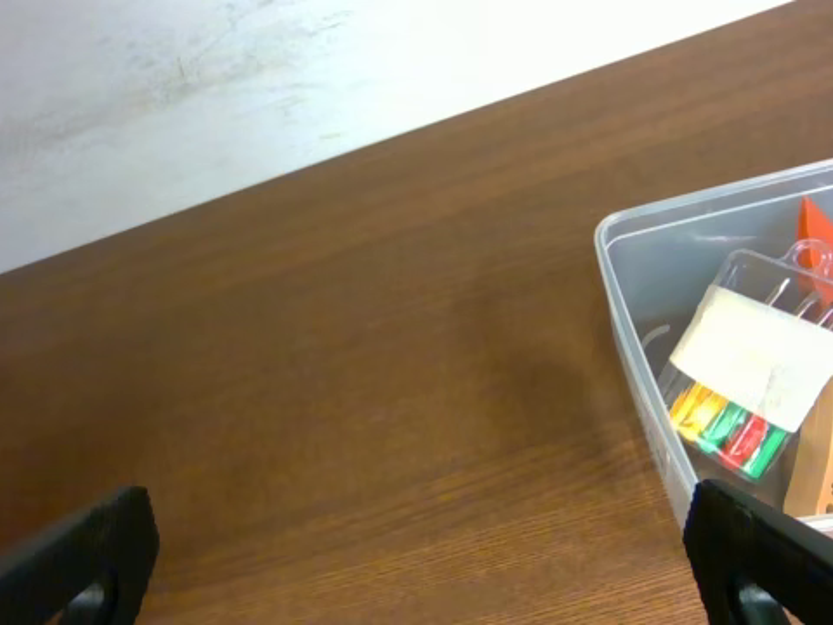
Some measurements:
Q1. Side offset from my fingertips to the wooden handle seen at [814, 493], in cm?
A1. 19.3 cm right

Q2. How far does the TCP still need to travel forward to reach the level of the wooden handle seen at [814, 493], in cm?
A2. 13.8 cm

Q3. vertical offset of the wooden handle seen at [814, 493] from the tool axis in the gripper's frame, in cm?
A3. 12.9 cm down

